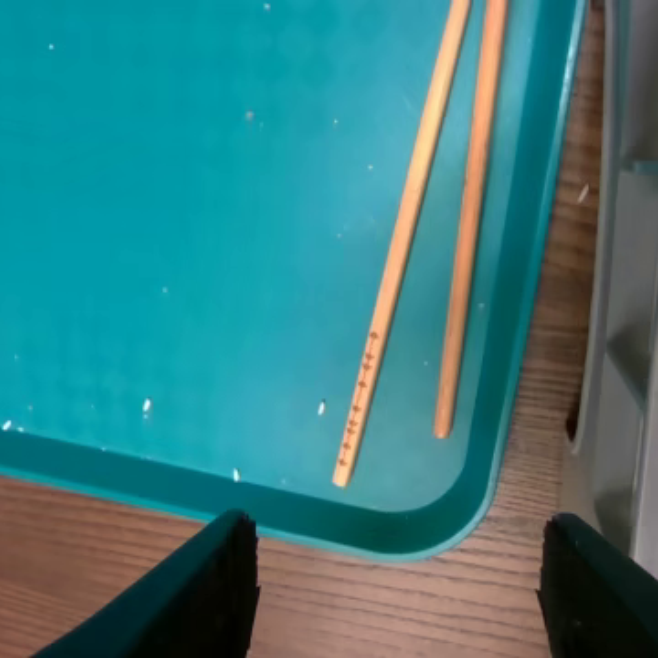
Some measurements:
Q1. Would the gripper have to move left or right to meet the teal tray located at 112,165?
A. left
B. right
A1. A.

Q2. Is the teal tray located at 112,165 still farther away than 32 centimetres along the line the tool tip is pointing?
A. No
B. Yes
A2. A.

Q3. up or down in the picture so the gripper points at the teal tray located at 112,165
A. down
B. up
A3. B.

